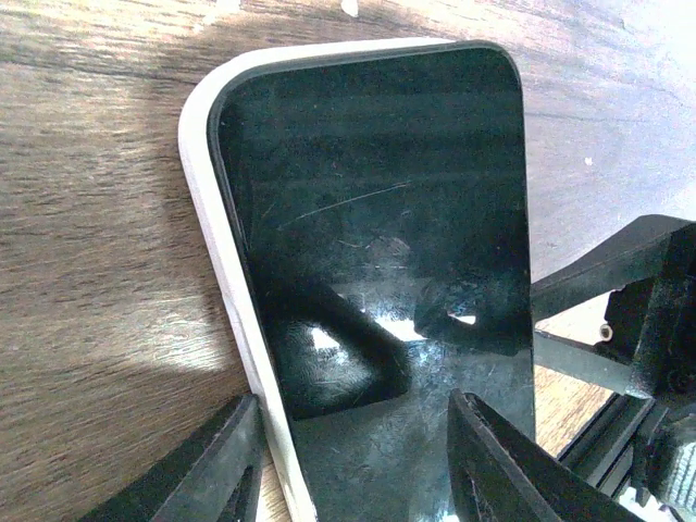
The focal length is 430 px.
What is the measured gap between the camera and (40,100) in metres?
0.065

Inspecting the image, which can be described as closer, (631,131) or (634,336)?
(634,336)

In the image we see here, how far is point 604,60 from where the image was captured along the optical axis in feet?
0.677

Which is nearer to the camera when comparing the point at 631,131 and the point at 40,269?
the point at 40,269

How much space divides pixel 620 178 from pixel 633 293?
121 mm

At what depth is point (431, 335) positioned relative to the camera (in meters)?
0.102

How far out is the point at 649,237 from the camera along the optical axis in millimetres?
139

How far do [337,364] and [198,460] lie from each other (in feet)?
0.113

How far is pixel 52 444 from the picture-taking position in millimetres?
72

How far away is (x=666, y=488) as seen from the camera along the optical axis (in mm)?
77

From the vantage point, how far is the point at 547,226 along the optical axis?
188 millimetres

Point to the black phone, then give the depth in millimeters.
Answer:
(381, 239), 90 millimeters

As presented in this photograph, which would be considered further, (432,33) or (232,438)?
(432,33)

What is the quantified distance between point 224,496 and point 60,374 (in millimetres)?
35

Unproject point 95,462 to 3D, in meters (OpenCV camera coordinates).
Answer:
(-0.047, 0.036, 0.077)

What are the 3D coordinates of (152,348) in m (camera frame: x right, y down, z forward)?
(-0.038, 0.016, 0.082)

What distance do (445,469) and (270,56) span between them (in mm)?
107

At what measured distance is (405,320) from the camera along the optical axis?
9.7cm
